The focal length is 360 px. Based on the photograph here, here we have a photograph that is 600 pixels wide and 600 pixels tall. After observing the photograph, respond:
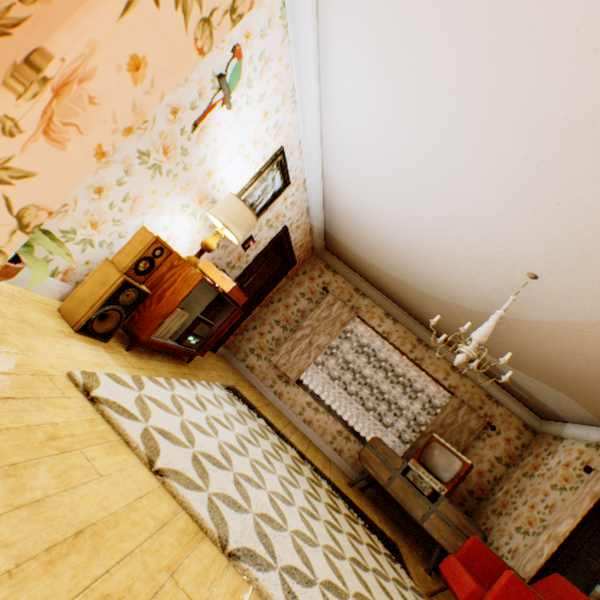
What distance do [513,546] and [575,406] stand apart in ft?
7.16

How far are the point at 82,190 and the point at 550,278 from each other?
415 cm

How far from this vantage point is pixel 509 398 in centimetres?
696

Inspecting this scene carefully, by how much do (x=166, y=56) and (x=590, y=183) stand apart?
2.86 metres

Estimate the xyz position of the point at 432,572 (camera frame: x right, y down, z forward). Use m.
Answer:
(1.97, 4.08, 5.32)

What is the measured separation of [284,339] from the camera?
767 centimetres

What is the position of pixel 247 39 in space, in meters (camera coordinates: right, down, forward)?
(-0.41, -1.98, 2.89)

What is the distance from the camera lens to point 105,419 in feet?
6.43

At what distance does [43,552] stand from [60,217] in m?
2.22

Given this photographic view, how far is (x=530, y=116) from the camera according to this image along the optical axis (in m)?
2.58

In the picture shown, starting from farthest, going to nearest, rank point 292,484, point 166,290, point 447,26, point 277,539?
point 292,484, point 166,290, point 447,26, point 277,539

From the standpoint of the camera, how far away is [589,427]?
18.2 ft

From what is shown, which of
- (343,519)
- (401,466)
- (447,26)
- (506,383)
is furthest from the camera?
(506,383)

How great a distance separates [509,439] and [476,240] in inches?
188

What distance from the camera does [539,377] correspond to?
5561 mm

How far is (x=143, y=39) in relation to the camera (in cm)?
90

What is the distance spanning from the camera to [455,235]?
424 cm

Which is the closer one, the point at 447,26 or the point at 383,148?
the point at 447,26

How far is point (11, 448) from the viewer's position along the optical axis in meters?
1.29

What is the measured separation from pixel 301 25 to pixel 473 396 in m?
6.61

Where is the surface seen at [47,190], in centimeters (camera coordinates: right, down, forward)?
(-66, -28, 93)

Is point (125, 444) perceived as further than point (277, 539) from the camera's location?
No

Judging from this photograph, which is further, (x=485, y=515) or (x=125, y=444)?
(x=485, y=515)
